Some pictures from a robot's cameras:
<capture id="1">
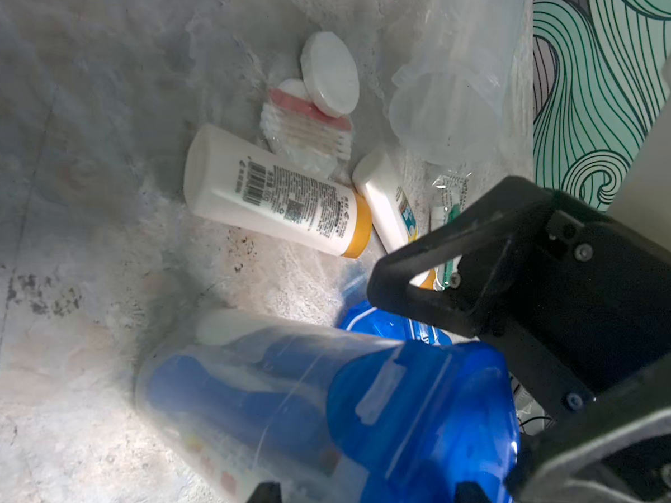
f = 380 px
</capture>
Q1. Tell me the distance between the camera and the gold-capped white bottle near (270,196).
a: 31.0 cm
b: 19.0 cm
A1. b: 19.0 cm

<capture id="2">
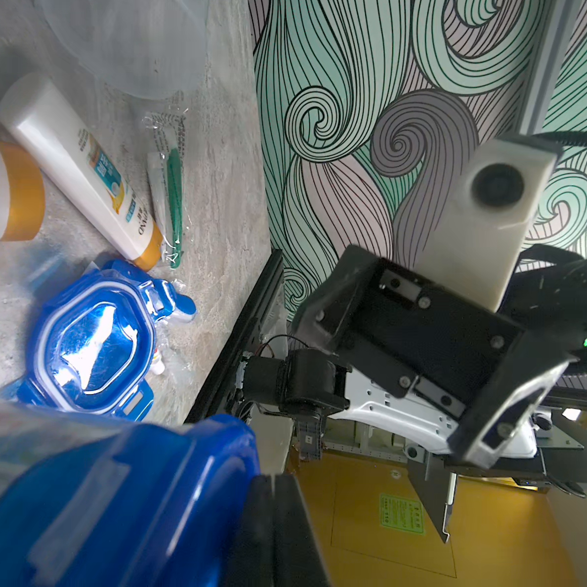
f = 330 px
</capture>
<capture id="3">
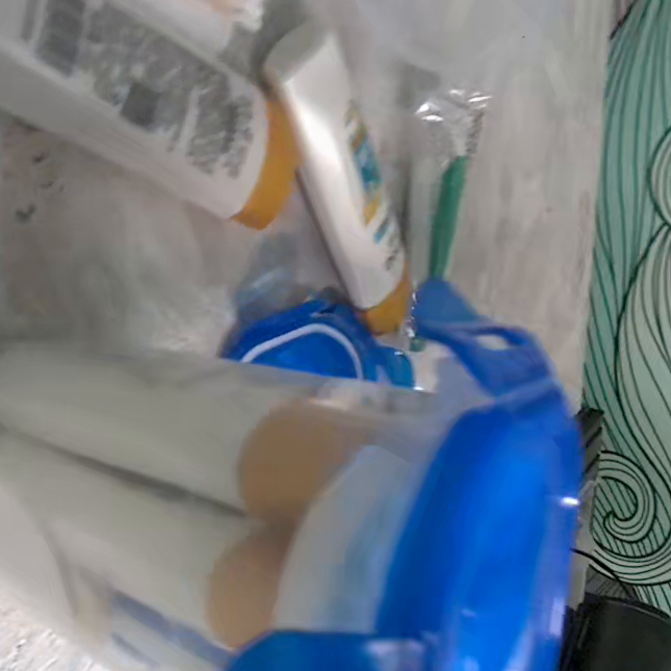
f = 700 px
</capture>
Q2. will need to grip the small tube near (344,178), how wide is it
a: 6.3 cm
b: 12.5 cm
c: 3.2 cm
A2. c: 3.2 cm

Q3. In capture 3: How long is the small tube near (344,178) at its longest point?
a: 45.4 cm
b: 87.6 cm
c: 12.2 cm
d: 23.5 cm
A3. c: 12.2 cm

